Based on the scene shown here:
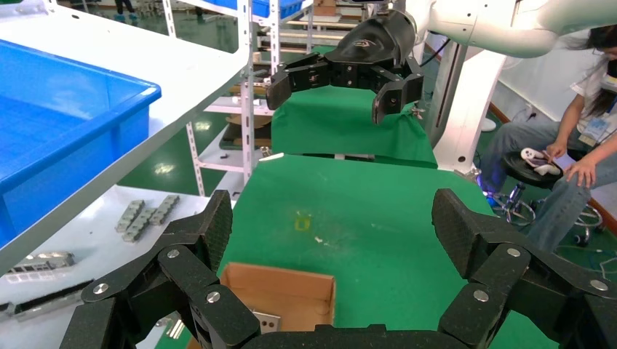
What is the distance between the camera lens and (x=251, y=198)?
74.7 centimetres

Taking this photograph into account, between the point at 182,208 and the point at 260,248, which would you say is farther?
the point at 182,208

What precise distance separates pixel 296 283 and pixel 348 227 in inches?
8.01

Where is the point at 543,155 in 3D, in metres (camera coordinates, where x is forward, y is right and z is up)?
(1.799, 1.341, 0.134)

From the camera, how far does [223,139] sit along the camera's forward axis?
1.898m

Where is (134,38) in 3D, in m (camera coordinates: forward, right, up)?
(0.679, -0.377, 0.304)

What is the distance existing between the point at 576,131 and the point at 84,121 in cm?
229.1

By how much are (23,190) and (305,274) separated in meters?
0.376

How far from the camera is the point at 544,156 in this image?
5.873 feet

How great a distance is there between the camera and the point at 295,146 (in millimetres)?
1492

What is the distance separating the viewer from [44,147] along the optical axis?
0.785 feet

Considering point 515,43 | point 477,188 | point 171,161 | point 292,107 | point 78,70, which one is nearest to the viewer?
point 78,70

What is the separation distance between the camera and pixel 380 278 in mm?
574

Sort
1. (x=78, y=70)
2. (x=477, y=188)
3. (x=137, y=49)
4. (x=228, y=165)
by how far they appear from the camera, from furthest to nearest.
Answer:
(x=228, y=165), (x=477, y=188), (x=137, y=49), (x=78, y=70)

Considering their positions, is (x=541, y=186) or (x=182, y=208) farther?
(x=541, y=186)

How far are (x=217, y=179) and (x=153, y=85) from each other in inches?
73.99

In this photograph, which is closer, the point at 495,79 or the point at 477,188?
the point at 477,188

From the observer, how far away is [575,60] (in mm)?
2424

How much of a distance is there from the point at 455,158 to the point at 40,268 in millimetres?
1922

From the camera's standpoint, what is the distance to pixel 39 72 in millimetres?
376

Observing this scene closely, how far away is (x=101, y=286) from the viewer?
0.093m

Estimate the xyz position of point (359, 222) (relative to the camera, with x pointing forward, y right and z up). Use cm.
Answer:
(69.9, 11.1, -9.6)

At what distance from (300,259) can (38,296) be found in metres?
0.515
